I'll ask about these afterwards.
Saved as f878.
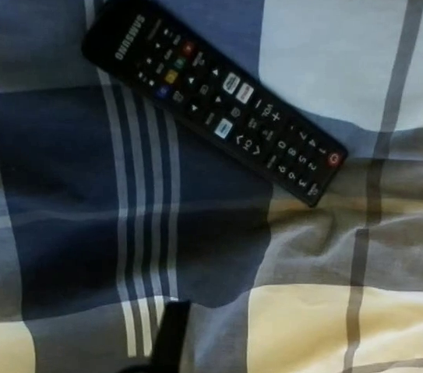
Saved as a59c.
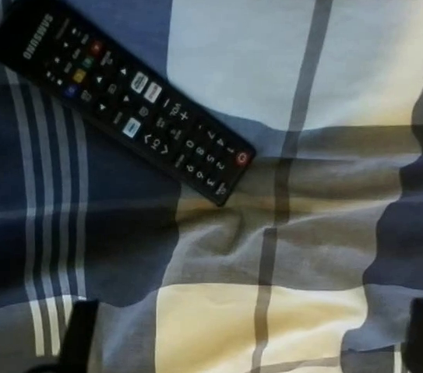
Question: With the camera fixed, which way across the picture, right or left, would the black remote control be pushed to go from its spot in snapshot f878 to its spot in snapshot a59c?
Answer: left

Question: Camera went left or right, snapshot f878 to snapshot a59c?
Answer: right

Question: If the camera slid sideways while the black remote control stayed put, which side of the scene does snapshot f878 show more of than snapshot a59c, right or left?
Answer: left

